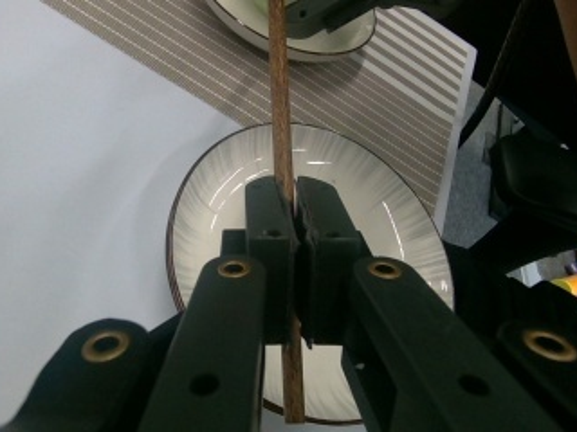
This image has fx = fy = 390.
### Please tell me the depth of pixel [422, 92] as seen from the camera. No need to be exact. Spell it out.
four hundred nine millimetres

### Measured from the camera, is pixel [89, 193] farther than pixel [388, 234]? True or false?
false

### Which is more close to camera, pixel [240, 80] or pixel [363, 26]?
pixel [240, 80]

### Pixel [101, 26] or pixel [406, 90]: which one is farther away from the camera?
pixel [406, 90]

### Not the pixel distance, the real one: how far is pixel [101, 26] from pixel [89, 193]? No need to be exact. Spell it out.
one hundred forty-four millimetres

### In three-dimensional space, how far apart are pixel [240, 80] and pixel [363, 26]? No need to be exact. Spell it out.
one hundred forty millimetres

